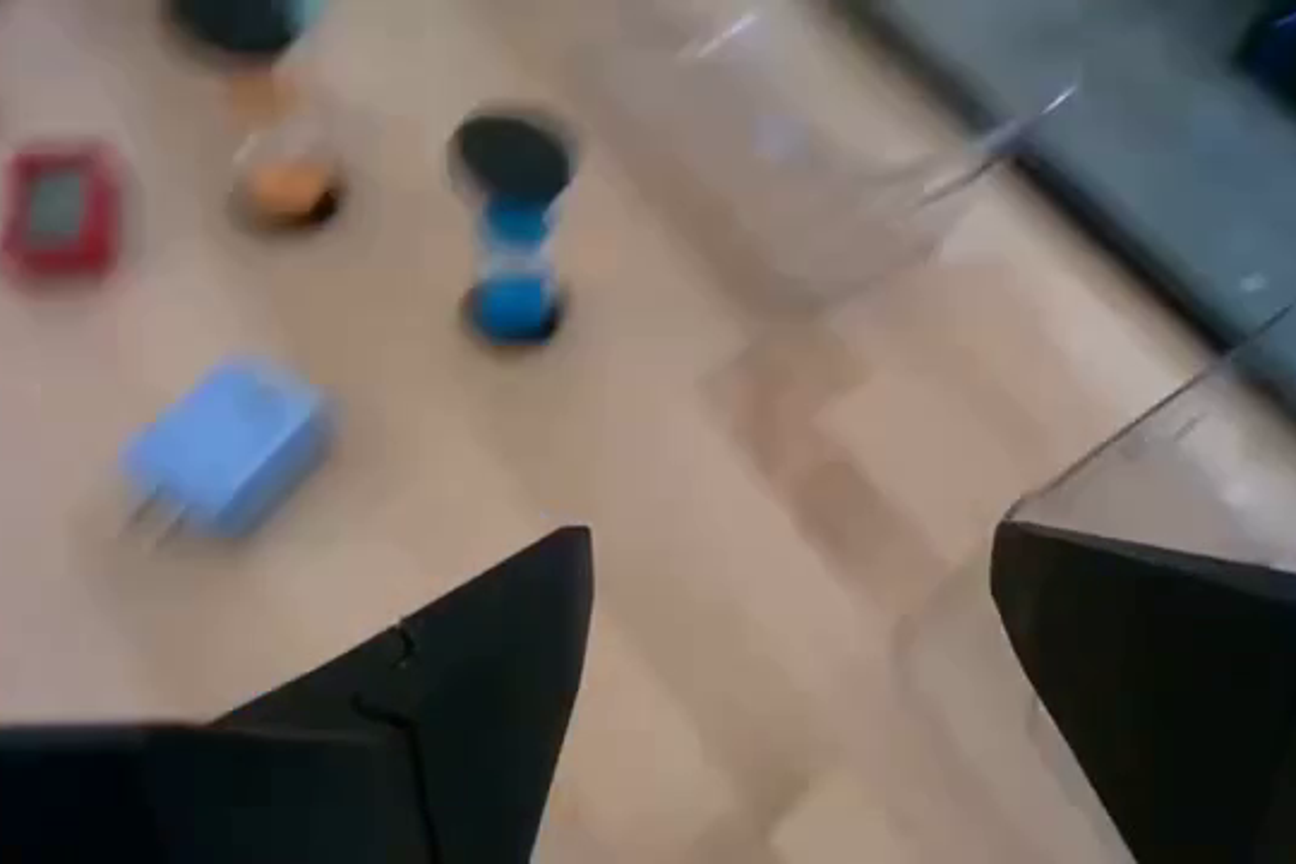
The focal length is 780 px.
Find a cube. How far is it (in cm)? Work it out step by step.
Location: (224, 450)
Edge pixels: (179, 402), (279, 502)
Apparent size = sqrt((279 - 179)**2 + (502 - 402)**2) = 141 px
Actual size ~ 5.0 cm
Distance = focal length * actual size / apparent size = 780 * 5.0 / 141 = 27.7 cm
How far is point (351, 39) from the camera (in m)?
0.439
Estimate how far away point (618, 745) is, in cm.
28.9
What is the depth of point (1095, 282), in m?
0.476
